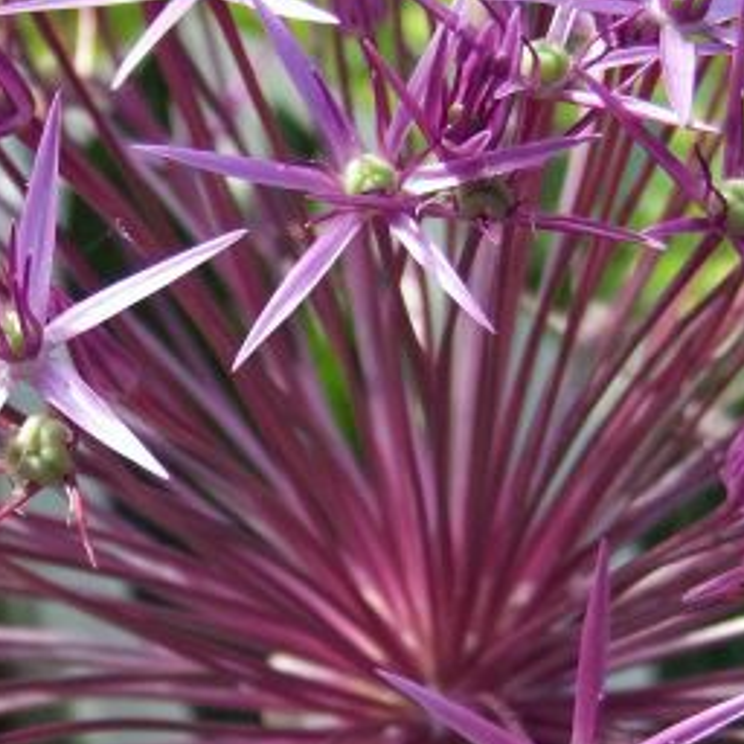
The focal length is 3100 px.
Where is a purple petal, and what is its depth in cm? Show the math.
Position in the image: (39, 216)
Opposite edges: (30, 312), (56, 97)
Apparent size = √((56 − 30)² + (312 − 97)²) = 217 px
Physical size ≈ 1.5 cm
Depth = focal length × physical size / apparent size = 3100 × 1.5 / 217 = 21.4 cm
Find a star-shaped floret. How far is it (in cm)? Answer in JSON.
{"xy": [13, 326], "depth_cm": 21.5}
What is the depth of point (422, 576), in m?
0.273
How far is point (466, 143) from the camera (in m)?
0.215
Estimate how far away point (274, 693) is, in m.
0.265
